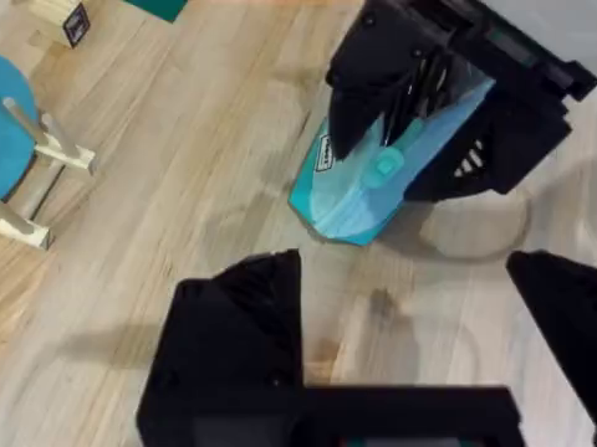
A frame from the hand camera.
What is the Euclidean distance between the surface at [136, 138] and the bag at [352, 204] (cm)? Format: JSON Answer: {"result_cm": 19.3}
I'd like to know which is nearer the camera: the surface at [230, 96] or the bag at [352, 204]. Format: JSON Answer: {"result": "bag at [352, 204]"}
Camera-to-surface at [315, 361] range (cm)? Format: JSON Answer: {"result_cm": 34.8}
